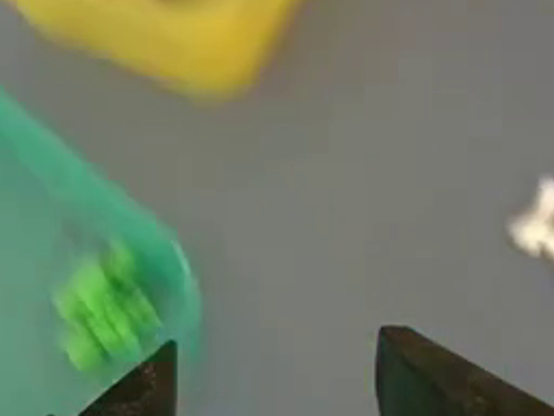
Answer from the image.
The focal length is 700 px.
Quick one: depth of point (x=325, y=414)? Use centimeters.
23.7 centimeters
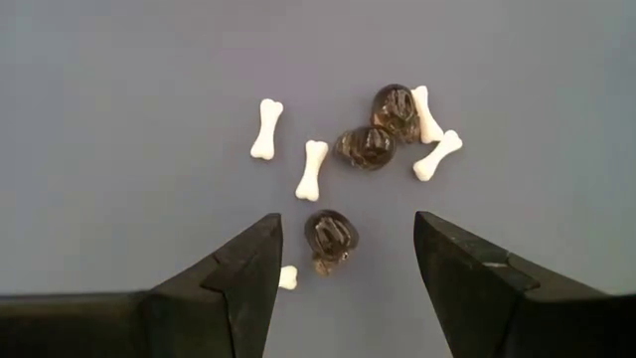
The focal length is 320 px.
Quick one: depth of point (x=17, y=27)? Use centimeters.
13.3 centimeters
